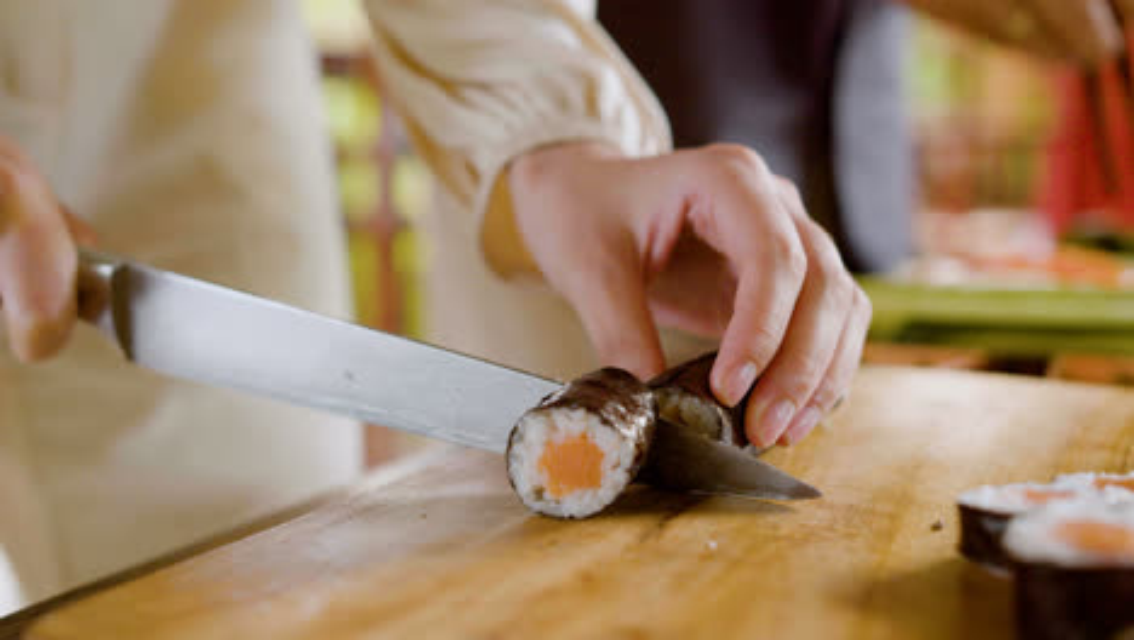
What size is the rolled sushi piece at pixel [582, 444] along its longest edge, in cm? close to 4.2 cm
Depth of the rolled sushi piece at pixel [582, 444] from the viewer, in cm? About 38.2 cm from the camera.
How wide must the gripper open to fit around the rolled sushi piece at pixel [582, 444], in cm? I'd put it at 3.0 cm.
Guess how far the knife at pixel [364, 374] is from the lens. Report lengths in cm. Close to 42.1 cm.
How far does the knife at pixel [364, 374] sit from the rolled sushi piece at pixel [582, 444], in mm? approx 73 mm
